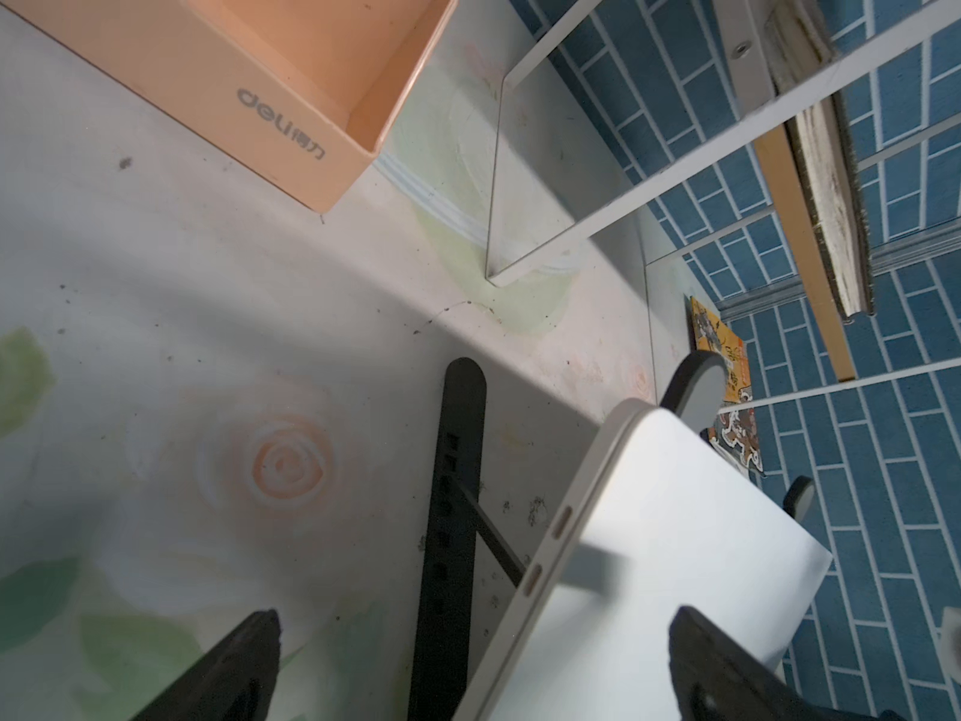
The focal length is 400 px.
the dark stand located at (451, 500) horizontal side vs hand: left
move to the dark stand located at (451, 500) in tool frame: 11 mm to the left, 50 mm down and 87 mm forward
